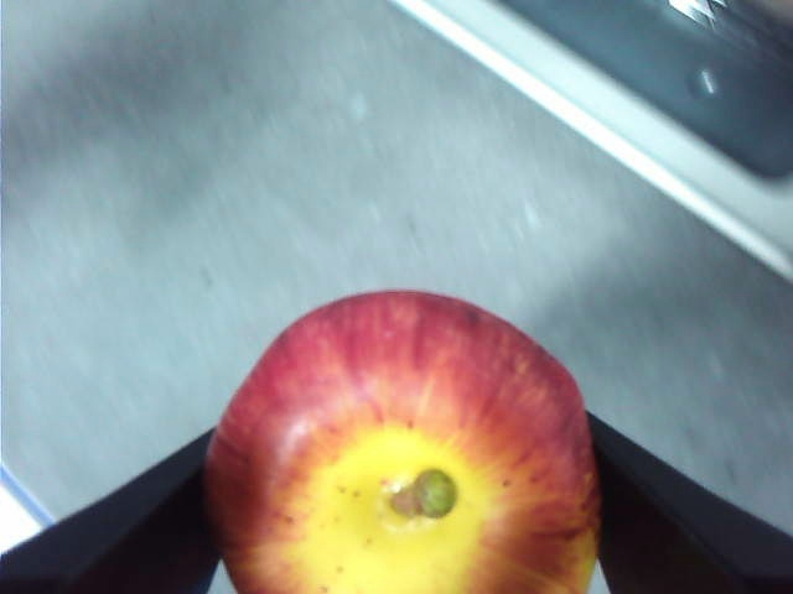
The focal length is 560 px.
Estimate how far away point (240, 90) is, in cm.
33.7
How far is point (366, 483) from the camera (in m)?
0.080
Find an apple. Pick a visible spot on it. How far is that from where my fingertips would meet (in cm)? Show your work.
Where the fingertips would meet: at (410, 429), depth ≈ 12.3 cm
Apple: at (403, 452), depth ≈ 7.9 cm
Forward = object depth − fingertip depth = 7.9 − 12.3 = -4.4 cm
Right of the fingertips ≈ -0.1 cm
Down from the fingertips ≈ -0.7 cm
Straight-line distance = √(forward² + right² + down²) = √((-4.4)² + (-0.1)² + (-0.7)²) = 4.5 cm
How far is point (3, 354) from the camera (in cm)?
32.0
